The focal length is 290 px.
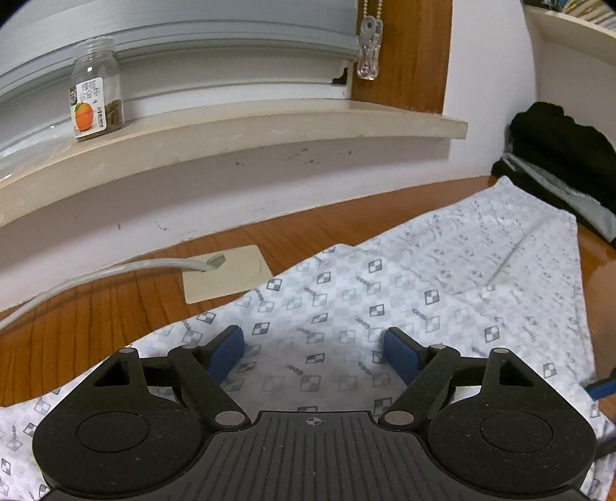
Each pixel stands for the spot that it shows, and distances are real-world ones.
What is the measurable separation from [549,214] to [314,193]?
1.265ft

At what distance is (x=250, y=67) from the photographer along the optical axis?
273 mm

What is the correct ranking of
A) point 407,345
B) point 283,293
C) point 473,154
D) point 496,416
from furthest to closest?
point 473,154 > point 283,293 > point 407,345 > point 496,416

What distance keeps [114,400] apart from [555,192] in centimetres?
71.4

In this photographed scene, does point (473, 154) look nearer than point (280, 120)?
No

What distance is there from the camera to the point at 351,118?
9.25 inches

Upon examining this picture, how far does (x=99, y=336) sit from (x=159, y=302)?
5.2 centimetres

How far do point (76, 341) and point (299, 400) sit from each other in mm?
160

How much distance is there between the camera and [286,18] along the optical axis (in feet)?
0.769

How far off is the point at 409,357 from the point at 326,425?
6.7 cm

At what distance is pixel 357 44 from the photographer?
0.293 metres

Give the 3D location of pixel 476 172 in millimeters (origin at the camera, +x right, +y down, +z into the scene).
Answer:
(331, -182, 503)

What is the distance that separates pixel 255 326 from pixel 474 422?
0.123 metres

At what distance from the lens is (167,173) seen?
0.688 ft

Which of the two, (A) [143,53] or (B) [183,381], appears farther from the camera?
(A) [143,53]

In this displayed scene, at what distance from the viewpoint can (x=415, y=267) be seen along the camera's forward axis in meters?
0.217

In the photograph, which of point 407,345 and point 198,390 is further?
point 407,345

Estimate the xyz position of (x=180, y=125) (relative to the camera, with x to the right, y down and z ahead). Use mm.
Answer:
(-88, -90, 161)

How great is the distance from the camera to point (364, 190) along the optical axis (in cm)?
34.8

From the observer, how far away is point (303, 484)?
4.0cm

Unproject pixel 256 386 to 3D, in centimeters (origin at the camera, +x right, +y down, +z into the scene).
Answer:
(-2.7, 5.8, 12.5)

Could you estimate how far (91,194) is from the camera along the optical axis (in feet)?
0.577

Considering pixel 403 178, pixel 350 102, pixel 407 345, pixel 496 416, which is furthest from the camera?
pixel 403 178
